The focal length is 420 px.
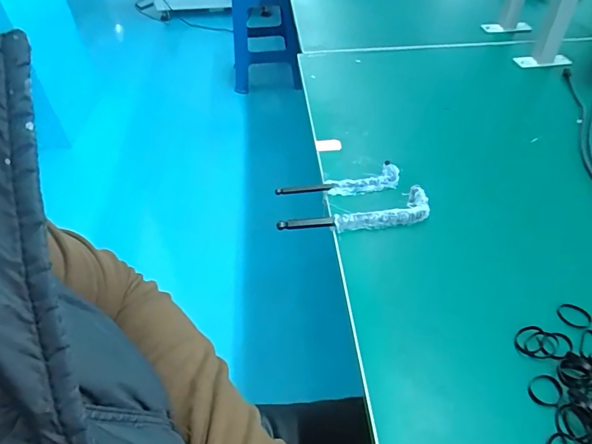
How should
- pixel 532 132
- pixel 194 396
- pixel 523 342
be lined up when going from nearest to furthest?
pixel 194 396 → pixel 523 342 → pixel 532 132

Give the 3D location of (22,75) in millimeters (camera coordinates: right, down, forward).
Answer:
(-79, -43, 125)

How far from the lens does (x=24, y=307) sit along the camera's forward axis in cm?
11.7

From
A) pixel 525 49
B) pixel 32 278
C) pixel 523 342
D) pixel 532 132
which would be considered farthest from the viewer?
pixel 525 49

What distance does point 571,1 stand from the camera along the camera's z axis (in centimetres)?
73.0

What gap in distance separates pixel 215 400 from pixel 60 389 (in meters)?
0.179

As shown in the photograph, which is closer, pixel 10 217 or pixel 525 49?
pixel 10 217

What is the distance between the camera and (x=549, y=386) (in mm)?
332

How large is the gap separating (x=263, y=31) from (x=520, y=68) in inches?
72.37

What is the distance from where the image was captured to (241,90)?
2.060 metres

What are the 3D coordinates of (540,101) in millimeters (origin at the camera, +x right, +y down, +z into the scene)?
(393, -194, 654)

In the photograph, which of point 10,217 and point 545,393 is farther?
point 545,393

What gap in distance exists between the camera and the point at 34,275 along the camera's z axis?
116 millimetres

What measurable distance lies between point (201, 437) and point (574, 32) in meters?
0.993

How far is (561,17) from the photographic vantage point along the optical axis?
728 mm

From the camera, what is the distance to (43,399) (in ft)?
0.384

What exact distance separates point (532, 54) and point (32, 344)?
0.871 meters

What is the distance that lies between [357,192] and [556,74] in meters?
0.496

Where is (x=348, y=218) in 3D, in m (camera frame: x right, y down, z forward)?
(0.059, -0.004, 0.463)

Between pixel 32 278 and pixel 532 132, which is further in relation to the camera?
pixel 532 132

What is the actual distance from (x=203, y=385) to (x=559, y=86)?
0.740 metres

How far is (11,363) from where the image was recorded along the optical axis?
0.374 ft

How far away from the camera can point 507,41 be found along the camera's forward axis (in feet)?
2.678
